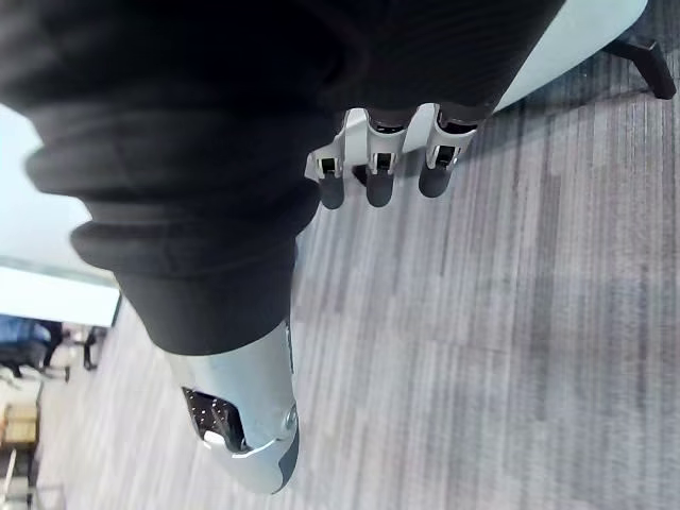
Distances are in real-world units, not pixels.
Point 522,176 lies at a distance from point 610,360 of about 351 millimeters.
The distance separating point 162,343 and point 578,446 is roughly 601 millimeters.
The distance separating point 644,256 and point 515,255 is roughly 174 millimeters.
The z-distance from the camera to point 162,343 is 70 millimeters.
Point 578,446 lies at roughly 457 millimeters from the camera.
Measured from the camera, point 515,255 is 592 millimeters away.
Comparing point 522,176 and point 295,324, the smaller distance from the camera belongs to point 522,176.
Point 610,360 sits 458 millimeters from the camera.
